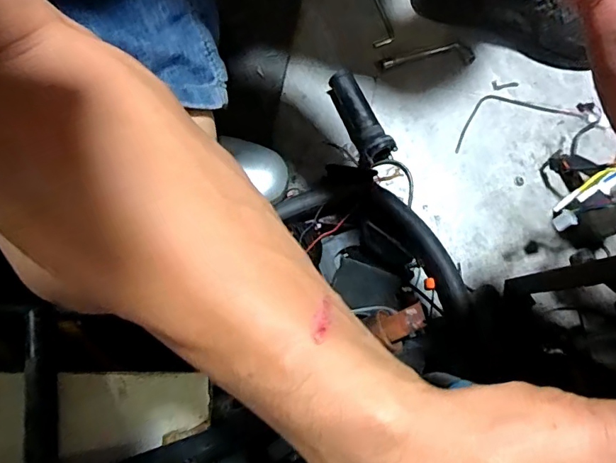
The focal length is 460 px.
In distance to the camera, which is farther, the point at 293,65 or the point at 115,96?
the point at 293,65

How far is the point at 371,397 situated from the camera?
16.2 cm

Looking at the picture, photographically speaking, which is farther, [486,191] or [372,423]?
[486,191]

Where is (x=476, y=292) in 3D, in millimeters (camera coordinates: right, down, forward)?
(216, 78, 588)

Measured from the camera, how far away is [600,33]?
0.706ft

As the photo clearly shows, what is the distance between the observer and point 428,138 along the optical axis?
64.3cm

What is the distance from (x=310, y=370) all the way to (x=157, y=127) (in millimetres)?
120

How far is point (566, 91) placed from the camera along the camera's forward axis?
0.65 meters

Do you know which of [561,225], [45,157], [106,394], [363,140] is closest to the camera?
[45,157]

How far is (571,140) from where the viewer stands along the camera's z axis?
0.63 metres

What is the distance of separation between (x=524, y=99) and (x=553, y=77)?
5.6 cm

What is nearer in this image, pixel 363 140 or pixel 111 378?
pixel 111 378

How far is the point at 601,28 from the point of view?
215 millimetres

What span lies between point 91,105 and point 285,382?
137 mm

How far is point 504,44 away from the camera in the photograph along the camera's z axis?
0.66 metres

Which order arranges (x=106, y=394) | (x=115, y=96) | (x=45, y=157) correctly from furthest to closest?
(x=106, y=394) > (x=115, y=96) > (x=45, y=157)

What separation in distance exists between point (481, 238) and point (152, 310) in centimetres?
52.1

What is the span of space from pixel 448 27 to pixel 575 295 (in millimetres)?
415

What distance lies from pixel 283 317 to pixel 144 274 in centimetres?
5.5

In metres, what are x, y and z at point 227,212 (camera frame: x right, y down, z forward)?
(-0.033, -0.008, 0.193)

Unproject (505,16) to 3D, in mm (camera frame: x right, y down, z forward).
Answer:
(270, -294, 627)

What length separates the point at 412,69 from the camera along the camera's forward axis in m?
0.67

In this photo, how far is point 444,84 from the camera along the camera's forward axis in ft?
2.17
